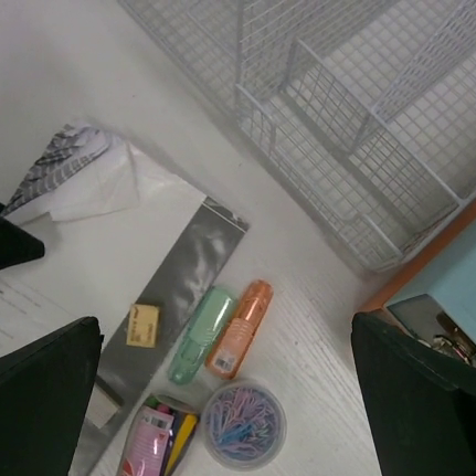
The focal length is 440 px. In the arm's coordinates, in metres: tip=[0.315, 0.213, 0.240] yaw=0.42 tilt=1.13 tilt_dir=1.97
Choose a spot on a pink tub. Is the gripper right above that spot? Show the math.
Pink tub: at (145, 465)
Going straight down, the gripper lands at: (228, 357)
Gap right in the image ≈ -0.059 m
Gap up in the image ≈ -0.076 m
Image right, in the arm's axes = (cos(yaw), sin(yaw)) = (cos(0.42), sin(0.42)) = (0.913, 0.408)
Image up, in the arm's axes = (-sin(yaw), cos(yaw)) = (-0.408, 0.913)
Move = gap right · image right + gap up · image up = -0.059 · (0.913, 0.408) + (-0.076) · (-0.408, 0.913) = (-0.023, -0.093) m
New position = tip + move = (0.315, 0.213) + (-0.023, -0.093) = (0.292, 0.120) m
Distance to move = √((-0.023)² + (-0.093)²) = 0.096 m
Lined up (within 0.02 m)? 0.096 ≥ 0.02, so no
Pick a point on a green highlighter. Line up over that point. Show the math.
Green highlighter: at (199, 320)
Going straight down, the gripper lands at: (228, 357)
Gap right in the image ≈ -0.023 m
Gap up in the image ≈ 0.031 m
Image right, in the arm's axes = (cos(yaw), sin(yaw)) = (cos(0.42), sin(0.42)) = (0.913, 0.408)
Image up, in the arm's axes = (-sin(yaw), cos(yaw)) = (-0.408, 0.913)
Move = gap right · image right + gap up · image up = -0.023 · (0.913, 0.408) + 0.031 · (-0.408, 0.913) = (-0.034, 0.019) m
New position = tip + move = (0.315, 0.213) + (-0.034, 0.019) = (0.281, 0.232) m
Distance to move = √((-0.034)² + 0.019²) = 0.039 m
Lined up before the move (within 0.02 m)? 0.039 ≥ 0.02, so no
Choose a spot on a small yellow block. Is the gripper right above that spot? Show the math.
Small yellow block: at (143, 325)
Going straight down, the gripper lands at: (228, 357)
Gap right in the image ≈ -0.069 m
Gap up in the image ≈ 0.027 m
Image right, in the arm's axes = (cos(yaw), sin(yaw)) = (cos(0.42), sin(0.42)) = (0.913, 0.408)
Image up, in the arm's axes = (-sin(yaw), cos(yaw)) = (-0.408, 0.913)
Move = gap right · image right + gap up · image up = -0.069 · (0.913, 0.408) + 0.027 · (-0.408, 0.913) = (-0.074, -0.004) m
New position = tip + move = (0.315, 0.213) + (-0.074, -0.004) = (0.241, 0.209) m
Distance to move = √((-0.074)² + (-0.004)²) = 0.074 m
Lined up (within 0.02 m)? 0.074 ≥ 0.02, so no
